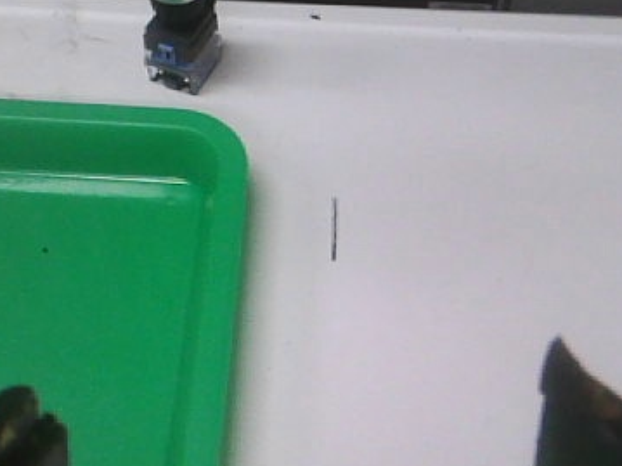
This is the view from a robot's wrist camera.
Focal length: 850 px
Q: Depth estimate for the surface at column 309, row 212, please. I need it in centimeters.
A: The depth is 42.0 cm.
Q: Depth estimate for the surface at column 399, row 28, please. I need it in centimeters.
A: The depth is 50.3 cm.
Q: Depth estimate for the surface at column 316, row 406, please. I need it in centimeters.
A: The depth is 35.9 cm.
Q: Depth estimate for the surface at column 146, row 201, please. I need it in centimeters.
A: The depth is 41.7 cm.
